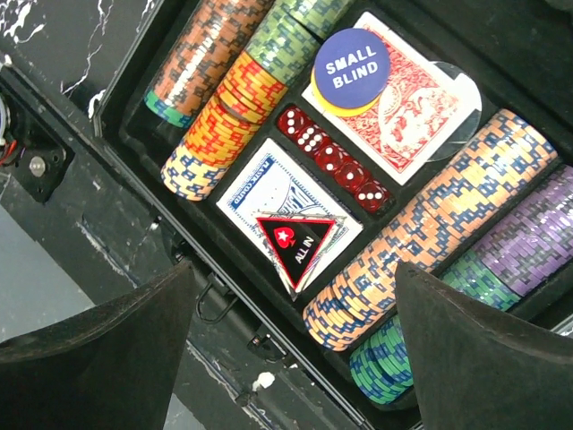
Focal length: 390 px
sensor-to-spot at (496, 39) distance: 0.19 meters
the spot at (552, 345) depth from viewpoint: 0.07 meters
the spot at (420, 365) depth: 0.11 meters
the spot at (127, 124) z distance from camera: 0.31 meters
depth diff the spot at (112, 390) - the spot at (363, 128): -0.17 meters
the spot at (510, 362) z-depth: 0.07 meters
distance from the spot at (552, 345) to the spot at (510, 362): 0.01 meters
